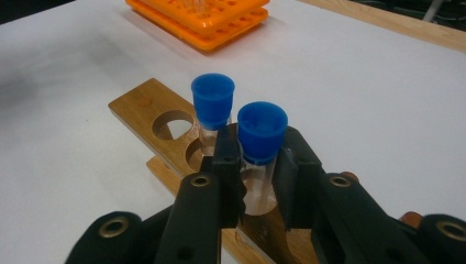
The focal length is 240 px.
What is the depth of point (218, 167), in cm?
7.5
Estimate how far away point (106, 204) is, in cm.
19.9
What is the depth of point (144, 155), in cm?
22.7
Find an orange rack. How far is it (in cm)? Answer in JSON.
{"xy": [206, 23], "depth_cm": 28.5}
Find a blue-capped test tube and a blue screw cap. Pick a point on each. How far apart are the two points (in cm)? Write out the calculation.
Blue-capped test tube: pixel (263, 118), depth ≈ 7.9 cm
Blue screw cap: pixel (212, 86), depth ≈ 7.8 cm
Gap in the image plane ≈ 2.0 cm
Depth gap = 7.9 - 7.8 = 0.1 cm
Total distance = √(gap in the image plane² + depth gap²) = √(2.0² + 0.1²) = 2.0 cm
